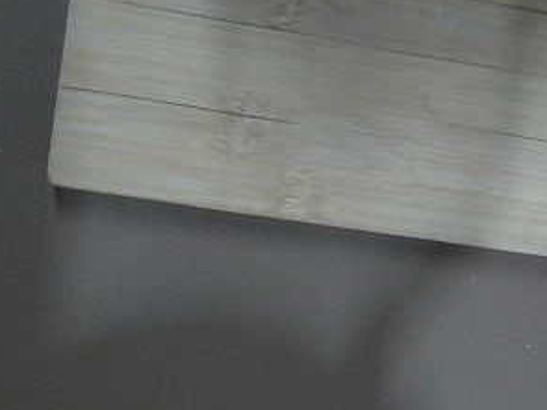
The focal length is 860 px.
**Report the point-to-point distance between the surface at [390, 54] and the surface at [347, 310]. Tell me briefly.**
Somewhere around 0.097 meters.

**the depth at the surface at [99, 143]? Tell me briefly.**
0.295 meters, roughly.

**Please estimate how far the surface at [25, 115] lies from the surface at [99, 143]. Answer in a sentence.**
That's roughly 0.033 meters.

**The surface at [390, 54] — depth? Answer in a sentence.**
The depth is 0.294 meters.

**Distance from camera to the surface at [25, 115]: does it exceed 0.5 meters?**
no

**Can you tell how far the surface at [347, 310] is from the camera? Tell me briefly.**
Looks like 0.322 meters.

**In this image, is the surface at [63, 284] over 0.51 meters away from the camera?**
no

